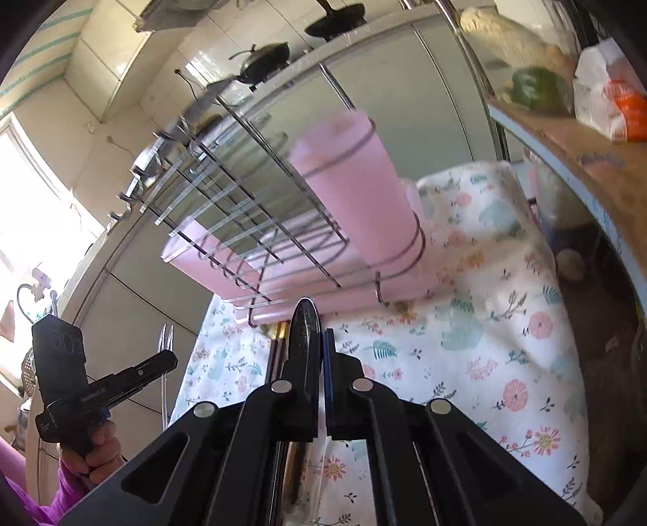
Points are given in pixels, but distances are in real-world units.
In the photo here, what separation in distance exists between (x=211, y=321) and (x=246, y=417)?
0.408 m

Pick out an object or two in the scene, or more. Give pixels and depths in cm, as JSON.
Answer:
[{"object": "black spoon", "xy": [304, 323], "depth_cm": 13.3}]

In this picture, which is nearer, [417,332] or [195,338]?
[417,332]

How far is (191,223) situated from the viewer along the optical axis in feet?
0.841

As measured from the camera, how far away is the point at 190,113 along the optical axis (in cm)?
11.1

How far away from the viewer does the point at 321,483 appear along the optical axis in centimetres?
15.9

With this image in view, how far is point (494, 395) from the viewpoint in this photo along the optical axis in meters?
0.132

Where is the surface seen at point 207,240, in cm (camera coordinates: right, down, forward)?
(-13.4, -4.0, 26.8)

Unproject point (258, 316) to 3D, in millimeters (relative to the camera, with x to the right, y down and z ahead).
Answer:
(-79, 52, 302)

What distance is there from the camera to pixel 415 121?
0.798 m

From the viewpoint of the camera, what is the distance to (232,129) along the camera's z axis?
929mm

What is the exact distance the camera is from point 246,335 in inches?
13.55

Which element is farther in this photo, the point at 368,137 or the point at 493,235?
the point at 493,235

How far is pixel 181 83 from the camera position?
1.136 metres

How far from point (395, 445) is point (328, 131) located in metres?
0.167

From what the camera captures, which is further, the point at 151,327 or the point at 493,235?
the point at 151,327

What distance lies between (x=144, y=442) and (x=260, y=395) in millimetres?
1000

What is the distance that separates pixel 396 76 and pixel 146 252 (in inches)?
45.55
